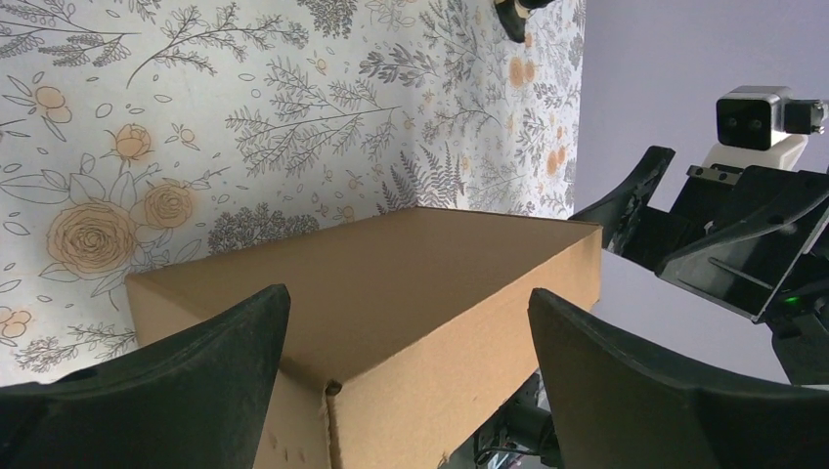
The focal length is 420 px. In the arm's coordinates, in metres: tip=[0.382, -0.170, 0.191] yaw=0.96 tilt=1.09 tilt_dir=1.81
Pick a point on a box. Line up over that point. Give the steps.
Box: pixel (410, 280)
Spot straight below the gripper: (184, 243)
Error right in the image ≈ 0.048 m
Error up in the image ≈ -0.011 m
Image right, in the arm's axes = (cos(yaw), sin(yaw)) = (cos(0.96), sin(0.96)) = (0.574, 0.819)
Image up, in the arm's axes = (-sin(yaw), cos(yaw)) = (-0.819, 0.574)
Move = error right * image right + error up * image up = 0.048 * (0.574, 0.819) + (-0.011) * (-0.819, 0.574) = (0.037, 0.033) m
Goal = tip + move = (0.382, -0.170) + (0.037, 0.033) = (0.419, -0.137) m
Length of the move = sqrt(0.037^2 + 0.033^2) = 0.050 m
Already lined up (within 0.02 m)? 0.050 >= 0.02, so no
